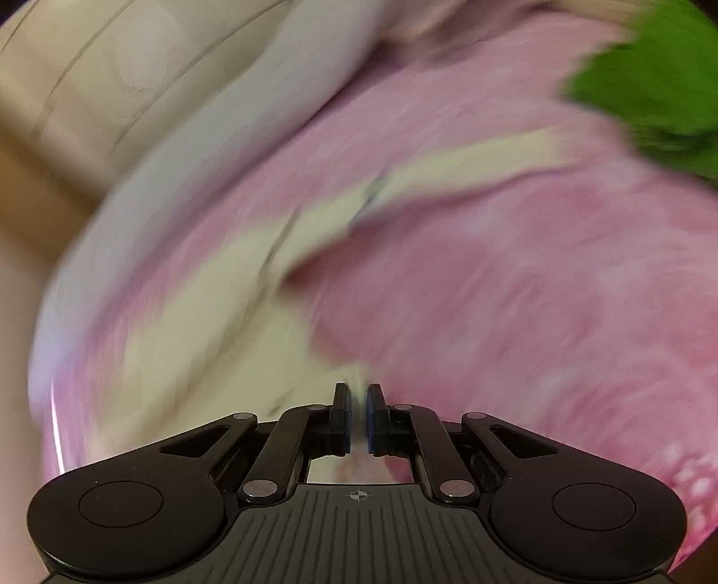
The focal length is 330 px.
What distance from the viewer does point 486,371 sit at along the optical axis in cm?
25.0

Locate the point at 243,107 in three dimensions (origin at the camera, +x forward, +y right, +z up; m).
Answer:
(0.571, -0.232, 0.428)

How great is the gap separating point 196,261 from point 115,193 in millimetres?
752

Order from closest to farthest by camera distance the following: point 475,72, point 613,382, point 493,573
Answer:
1. point 493,573
2. point 613,382
3. point 475,72

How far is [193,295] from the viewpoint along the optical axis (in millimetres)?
530

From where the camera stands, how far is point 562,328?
231 millimetres

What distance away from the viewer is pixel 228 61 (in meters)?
1.413

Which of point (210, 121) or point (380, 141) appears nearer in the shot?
point (380, 141)

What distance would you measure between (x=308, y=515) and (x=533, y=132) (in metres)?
0.450

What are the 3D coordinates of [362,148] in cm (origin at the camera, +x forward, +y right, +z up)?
(47.4, 1.3, 25.6)

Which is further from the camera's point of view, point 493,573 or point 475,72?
point 475,72

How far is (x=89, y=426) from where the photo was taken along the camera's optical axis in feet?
1.926

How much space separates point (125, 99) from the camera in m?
1.276

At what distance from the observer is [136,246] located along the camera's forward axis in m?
0.634

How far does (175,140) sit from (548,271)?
0.958 metres

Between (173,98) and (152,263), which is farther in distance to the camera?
(173,98)

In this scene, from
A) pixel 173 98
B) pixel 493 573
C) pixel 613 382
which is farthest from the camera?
pixel 173 98

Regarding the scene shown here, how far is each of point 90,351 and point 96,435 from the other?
31.2cm

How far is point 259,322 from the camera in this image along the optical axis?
15.98 inches

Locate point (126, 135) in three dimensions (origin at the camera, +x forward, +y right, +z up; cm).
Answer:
(144.3, -138.4, 106.6)

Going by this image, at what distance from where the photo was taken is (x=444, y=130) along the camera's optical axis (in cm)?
40.7

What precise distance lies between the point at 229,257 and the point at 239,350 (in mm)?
196

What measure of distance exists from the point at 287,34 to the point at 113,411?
989 millimetres
